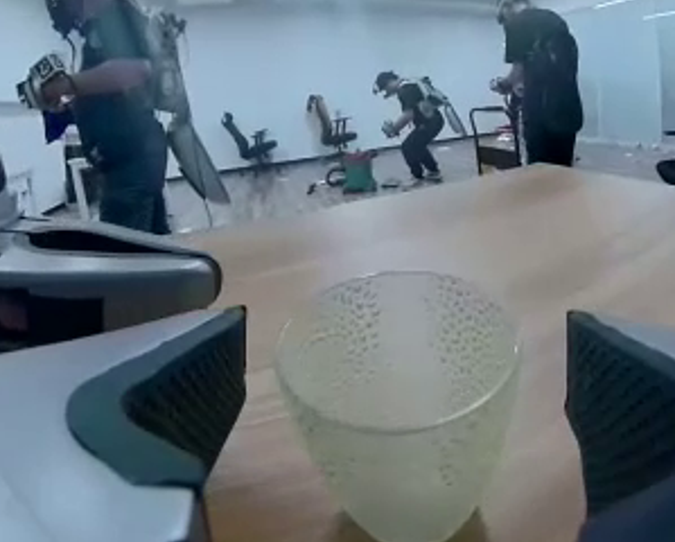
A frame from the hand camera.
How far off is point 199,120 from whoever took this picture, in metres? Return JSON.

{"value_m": 5.415}

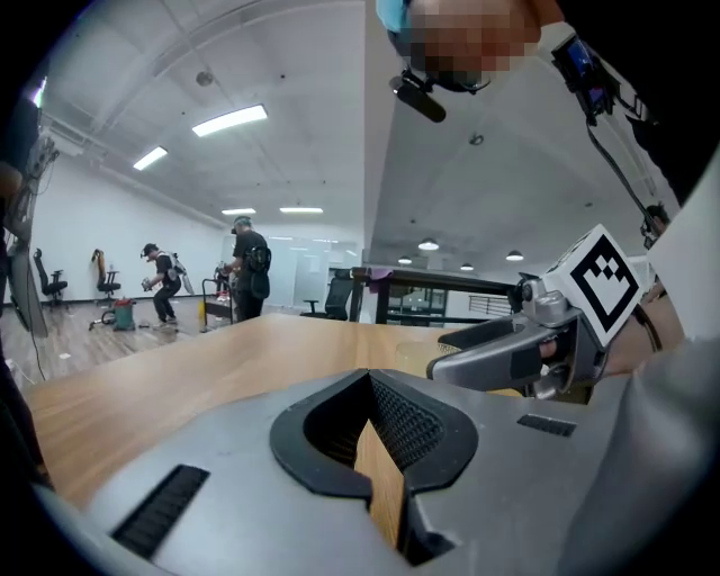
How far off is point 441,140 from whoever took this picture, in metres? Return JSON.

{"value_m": 2.129}

